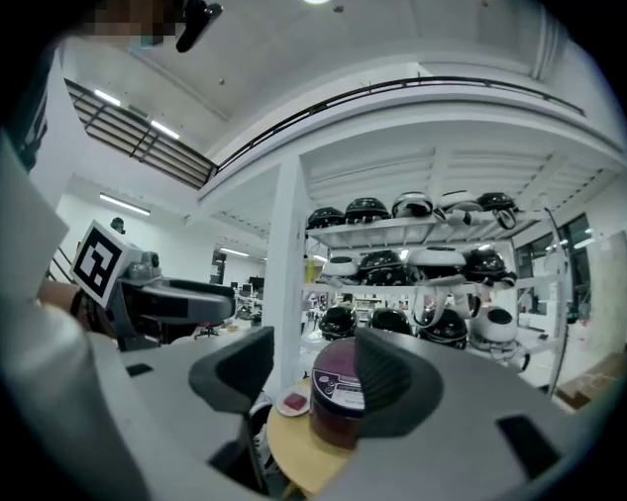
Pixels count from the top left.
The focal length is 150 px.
1. Camera distance of point 267,223? I need it in meters.
about 3.45 metres
2. At which pixel can you see the white pillar, and how far away, in meters?
284,264, 1.07 metres
3. Point 311,133 — depth? I need it in meters.
about 1.31 metres
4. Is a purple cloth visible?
nope
